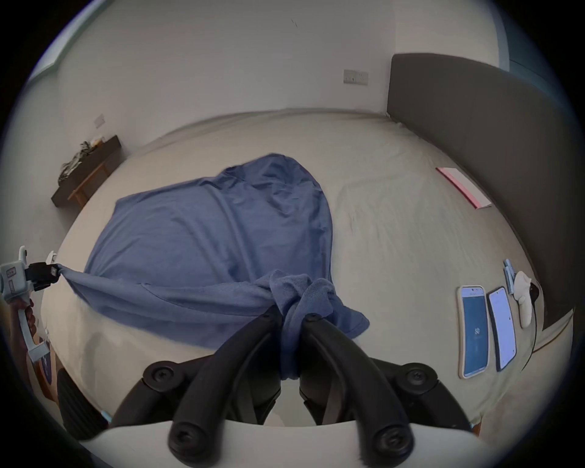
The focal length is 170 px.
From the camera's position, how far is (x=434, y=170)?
430 mm

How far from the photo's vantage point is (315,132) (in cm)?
61.0

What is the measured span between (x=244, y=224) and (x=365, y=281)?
0.226 metres

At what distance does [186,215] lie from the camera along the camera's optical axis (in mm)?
339

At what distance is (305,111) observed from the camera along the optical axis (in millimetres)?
890

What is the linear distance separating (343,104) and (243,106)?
0.694m

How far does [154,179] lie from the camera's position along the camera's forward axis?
487 millimetres

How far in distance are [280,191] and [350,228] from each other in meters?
0.152

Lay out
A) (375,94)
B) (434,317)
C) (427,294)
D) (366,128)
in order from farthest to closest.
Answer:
(375,94), (366,128), (427,294), (434,317)

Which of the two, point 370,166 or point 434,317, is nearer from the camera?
point 434,317

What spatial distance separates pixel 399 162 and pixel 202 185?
0.590 m

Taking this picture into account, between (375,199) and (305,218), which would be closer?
(305,218)

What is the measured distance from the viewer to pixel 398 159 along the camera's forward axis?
465 millimetres

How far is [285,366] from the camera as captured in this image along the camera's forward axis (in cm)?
8.3

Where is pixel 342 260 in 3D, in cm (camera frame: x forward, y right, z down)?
(25.1, 7.4, 4.0)

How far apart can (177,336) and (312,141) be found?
0.634 metres

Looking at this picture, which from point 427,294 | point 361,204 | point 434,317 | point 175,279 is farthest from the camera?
point 361,204

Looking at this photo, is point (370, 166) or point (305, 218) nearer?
point (305, 218)

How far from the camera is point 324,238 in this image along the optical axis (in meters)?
0.267

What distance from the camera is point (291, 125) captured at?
68.8 centimetres

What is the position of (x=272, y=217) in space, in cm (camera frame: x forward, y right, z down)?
(31.3, -3.7, -3.1)

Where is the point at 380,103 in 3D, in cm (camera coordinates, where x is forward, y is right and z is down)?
(91.5, 64.0, -95.3)

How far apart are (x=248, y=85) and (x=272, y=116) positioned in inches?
13.70
